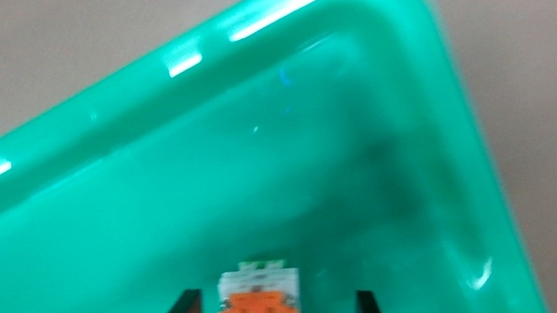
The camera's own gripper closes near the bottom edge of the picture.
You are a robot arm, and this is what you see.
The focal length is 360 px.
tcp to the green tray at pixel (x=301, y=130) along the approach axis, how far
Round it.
0.01 metres
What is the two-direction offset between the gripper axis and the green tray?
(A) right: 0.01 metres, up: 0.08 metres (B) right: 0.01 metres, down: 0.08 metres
(A)
